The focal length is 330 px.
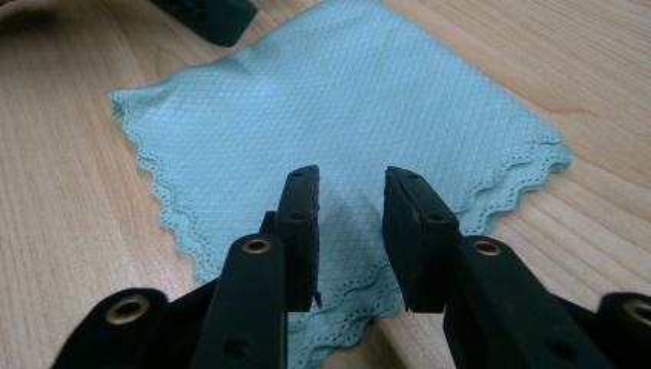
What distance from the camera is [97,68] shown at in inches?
6.50

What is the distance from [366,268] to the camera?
0.095 metres

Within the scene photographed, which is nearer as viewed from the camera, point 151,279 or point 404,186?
point 404,186

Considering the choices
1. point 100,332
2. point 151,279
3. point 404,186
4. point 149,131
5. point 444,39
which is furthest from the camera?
point 444,39

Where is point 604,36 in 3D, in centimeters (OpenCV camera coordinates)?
(13.4, -7.1, 15.9)

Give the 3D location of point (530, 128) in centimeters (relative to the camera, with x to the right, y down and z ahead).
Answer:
(7.8, -2.1, 12.5)

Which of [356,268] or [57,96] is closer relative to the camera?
[356,268]

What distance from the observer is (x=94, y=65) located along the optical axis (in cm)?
16.7

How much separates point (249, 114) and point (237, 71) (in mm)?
23

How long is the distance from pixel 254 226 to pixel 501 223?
0.083 m

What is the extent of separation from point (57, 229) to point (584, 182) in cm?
19.0

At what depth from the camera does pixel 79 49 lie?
17.4 cm

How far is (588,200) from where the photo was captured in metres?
0.114

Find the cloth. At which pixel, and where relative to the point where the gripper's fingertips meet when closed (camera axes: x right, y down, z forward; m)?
[338,131], offset (-0.003, -0.028, 0.022)

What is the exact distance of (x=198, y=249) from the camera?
4.42 inches

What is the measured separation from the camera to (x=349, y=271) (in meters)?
0.094

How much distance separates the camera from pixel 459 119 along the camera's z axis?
0.132 metres

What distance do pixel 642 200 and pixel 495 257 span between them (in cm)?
9.2
